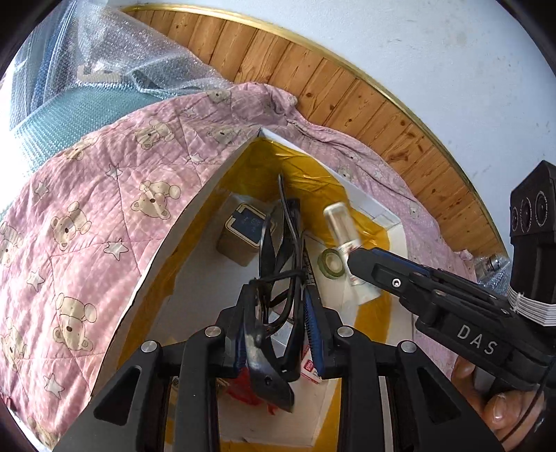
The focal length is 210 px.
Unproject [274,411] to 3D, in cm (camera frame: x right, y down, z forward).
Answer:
(-0.4, 19.5, 17.8)

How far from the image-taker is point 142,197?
23.0 centimetres

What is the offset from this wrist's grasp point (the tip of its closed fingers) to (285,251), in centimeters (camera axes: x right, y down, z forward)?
(0.5, -2.4, 1.1)

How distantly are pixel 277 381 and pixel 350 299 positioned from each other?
24.2cm

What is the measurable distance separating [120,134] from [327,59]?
462 mm

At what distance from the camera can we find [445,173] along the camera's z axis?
1.558 ft

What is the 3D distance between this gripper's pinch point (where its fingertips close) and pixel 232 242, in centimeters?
11.4

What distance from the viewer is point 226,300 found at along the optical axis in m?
0.228

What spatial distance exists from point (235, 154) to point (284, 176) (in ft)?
0.286

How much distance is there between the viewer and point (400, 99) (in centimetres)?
38.8

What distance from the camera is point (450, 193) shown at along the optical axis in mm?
512

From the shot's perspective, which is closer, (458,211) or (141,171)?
(141,171)

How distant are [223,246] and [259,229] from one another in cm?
4.8

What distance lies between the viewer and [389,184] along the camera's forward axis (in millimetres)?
531

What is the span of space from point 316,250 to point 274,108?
374 mm

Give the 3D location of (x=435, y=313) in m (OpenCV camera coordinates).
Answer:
(0.064, 0.031, 0.064)

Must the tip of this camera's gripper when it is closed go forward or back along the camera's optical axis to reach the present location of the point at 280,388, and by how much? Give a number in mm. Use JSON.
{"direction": "back", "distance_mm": 52}

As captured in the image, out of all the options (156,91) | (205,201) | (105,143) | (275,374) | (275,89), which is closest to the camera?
(275,374)

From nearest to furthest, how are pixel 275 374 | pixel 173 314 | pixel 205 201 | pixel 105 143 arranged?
pixel 275 374, pixel 205 201, pixel 173 314, pixel 105 143

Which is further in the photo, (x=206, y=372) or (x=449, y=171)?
(x=449, y=171)

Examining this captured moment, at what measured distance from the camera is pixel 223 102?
37.0 centimetres

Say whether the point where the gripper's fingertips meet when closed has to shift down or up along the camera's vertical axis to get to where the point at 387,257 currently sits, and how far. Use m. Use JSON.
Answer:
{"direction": "up", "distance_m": 0.021}

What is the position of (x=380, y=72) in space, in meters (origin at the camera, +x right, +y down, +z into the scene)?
(0.245, -0.389, 0.356)

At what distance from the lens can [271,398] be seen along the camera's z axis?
7.9cm

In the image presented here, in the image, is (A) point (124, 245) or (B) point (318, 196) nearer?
(A) point (124, 245)

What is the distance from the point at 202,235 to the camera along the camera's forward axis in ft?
0.824

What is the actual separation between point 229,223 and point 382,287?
16.3 cm
